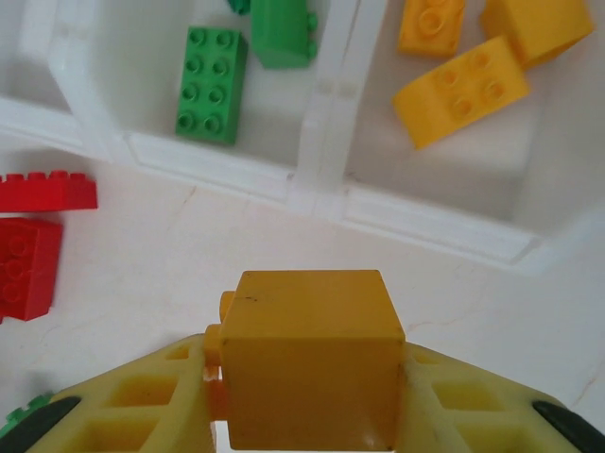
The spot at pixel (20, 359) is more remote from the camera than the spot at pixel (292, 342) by 0.193 meters.
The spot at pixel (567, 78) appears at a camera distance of 0.197 meters.
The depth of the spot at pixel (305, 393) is 0.080 meters.
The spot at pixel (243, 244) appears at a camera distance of 0.240 meters.
